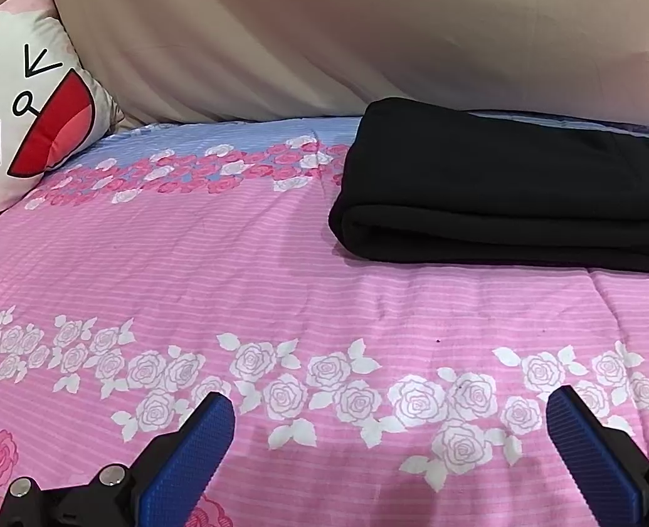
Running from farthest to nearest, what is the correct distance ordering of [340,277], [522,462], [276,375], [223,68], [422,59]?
1. [223,68]
2. [422,59]
3. [340,277]
4. [276,375]
5. [522,462]

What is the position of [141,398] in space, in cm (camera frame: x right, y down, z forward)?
(-9.8, 6.8, 17.5)

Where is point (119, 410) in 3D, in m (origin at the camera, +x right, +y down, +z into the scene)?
(-0.110, 0.073, 0.169)

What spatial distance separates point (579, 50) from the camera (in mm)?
320

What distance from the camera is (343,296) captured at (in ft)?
0.73

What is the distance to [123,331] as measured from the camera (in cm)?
21.7

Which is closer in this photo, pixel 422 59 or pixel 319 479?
pixel 319 479

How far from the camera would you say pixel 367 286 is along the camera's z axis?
22.8 cm

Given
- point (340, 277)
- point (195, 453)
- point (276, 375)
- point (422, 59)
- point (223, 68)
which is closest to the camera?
point (195, 453)

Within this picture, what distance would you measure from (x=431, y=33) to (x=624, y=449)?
1.403 feet

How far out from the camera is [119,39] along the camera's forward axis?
0.45m

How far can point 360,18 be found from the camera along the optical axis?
366 millimetres

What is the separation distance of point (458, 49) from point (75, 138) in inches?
23.21

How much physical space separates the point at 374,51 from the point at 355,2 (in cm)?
6.8

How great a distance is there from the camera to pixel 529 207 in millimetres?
216

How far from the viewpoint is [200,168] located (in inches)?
16.47

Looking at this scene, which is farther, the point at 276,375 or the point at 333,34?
the point at 333,34

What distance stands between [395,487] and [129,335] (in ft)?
0.58

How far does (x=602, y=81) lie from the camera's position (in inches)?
13.63

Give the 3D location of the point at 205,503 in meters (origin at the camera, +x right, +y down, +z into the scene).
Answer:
(-0.053, 0.096, 0.129)

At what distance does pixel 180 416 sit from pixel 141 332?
0.07 metres

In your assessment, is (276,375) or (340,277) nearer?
(276,375)

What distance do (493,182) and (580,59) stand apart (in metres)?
0.28
